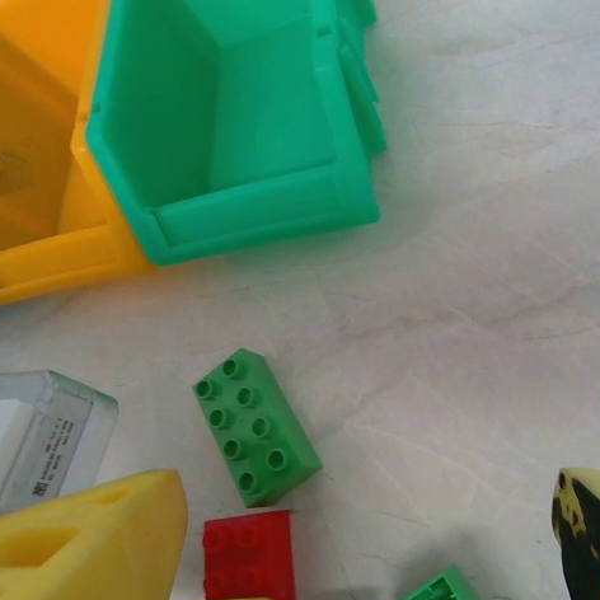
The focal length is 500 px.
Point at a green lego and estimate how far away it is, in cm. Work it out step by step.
Location: (262, 441)
Opposite edges: (222, 362), (287, 492)
Apparent span = sqrt((287 - 222)^2 + (492 - 362)^2) = 145 px
True span: about 6.5 cm
Distance = focal length * true span / apparent span = 500 * 6.5 / 145 = 22.4 cm
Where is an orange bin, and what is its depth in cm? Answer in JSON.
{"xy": [42, 223], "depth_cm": 32.2}
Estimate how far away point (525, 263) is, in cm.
21.6
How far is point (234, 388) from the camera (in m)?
0.23
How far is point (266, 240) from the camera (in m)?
0.24
